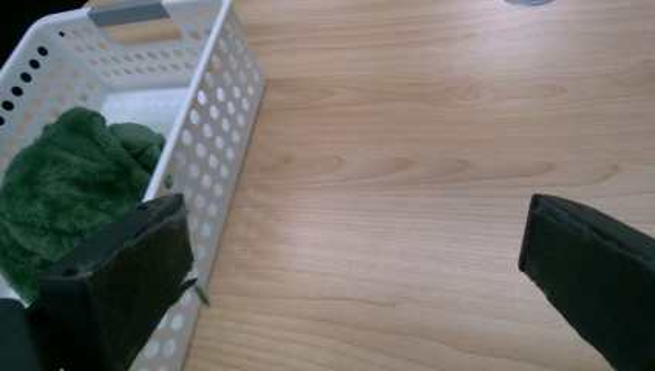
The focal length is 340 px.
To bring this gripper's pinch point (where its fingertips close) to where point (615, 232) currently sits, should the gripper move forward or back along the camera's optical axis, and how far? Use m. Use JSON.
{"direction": "back", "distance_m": 0.048}

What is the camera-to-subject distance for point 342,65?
0.927 feet

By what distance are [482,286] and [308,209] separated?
0.390ft

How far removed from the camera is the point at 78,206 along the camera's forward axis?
0.200 m

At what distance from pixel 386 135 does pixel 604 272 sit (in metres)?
0.187

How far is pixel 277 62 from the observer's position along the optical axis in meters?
0.307

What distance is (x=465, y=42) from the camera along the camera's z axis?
256 mm

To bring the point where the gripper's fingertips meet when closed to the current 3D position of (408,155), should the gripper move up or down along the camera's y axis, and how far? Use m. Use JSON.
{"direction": "up", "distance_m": 0.027}

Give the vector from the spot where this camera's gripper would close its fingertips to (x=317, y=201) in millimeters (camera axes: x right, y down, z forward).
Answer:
(-15, 5, 125)

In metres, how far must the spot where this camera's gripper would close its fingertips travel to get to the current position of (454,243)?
0.114

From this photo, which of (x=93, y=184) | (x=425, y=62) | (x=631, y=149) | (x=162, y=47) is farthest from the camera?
(x=162, y=47)

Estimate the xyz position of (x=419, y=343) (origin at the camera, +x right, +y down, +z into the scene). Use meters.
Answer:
(0.051, 0.087, 0.184)

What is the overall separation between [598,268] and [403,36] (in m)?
0.253

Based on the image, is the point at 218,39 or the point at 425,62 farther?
the point at 425,62

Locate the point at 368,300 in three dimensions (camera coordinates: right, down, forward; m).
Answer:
(0.025, 0.069, 0.201)

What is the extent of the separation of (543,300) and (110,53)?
390 mm

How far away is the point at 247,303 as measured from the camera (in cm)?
22.2

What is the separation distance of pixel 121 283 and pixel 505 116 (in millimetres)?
234

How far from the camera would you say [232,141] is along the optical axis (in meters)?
0.251

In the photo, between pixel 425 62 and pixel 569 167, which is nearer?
pixel 569 167

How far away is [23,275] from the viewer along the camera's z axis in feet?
0.651

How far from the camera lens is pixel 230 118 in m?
0.247

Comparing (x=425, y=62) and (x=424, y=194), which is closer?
(x=424, y=194)

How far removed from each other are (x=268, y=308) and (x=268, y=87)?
0.609 ft

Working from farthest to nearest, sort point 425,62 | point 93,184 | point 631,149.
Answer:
point 425,62
point 93,184
point 631,149

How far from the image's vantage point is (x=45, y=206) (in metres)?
0.196

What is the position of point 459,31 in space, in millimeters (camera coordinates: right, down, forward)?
(104, -120, 262)
